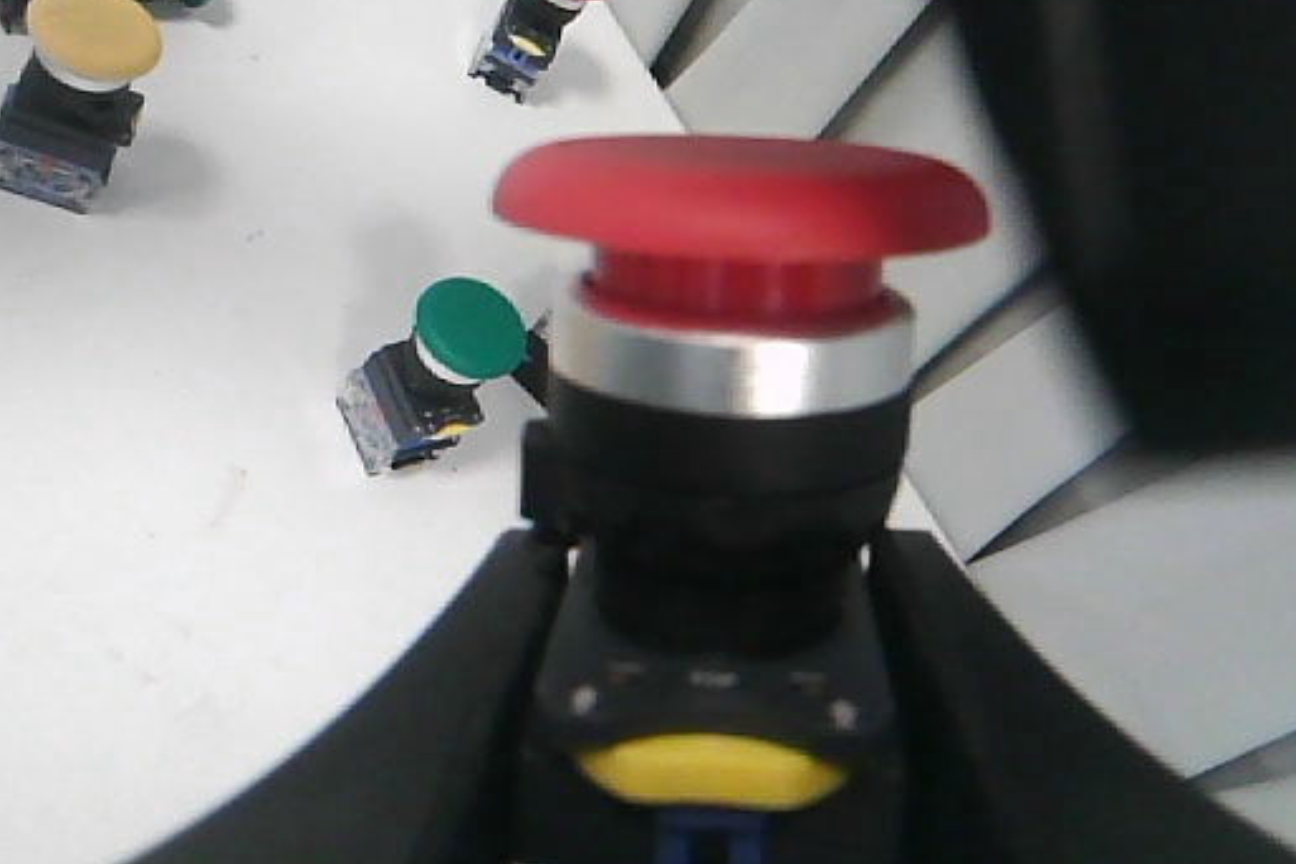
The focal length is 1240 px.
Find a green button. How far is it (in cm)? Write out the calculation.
Position in the image: (471, 329)
Opposite edges: (415, 328), (524, 328)
Span in the image = 524 − 415 = 109 px
Real span ≈ 3.8 cm
Depth = focal length × real span / span in the image = 1240 × 3.8 / 109 = 43.2 cm
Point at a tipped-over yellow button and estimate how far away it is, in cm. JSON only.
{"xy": [94, 31], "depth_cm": 38.6}
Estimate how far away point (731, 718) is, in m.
0.081
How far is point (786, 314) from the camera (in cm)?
8.7
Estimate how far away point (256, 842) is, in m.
0.065
